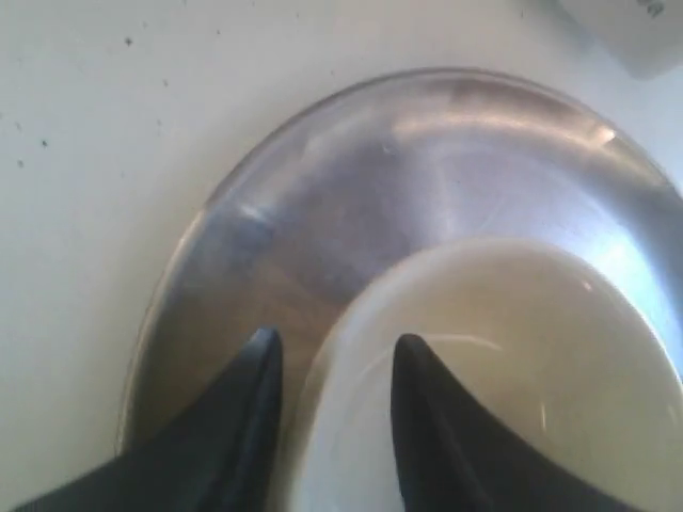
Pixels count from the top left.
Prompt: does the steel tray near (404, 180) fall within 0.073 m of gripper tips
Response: no

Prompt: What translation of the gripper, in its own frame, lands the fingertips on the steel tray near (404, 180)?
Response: right 0.026 m / up 0.022 m / forward 0.089 m

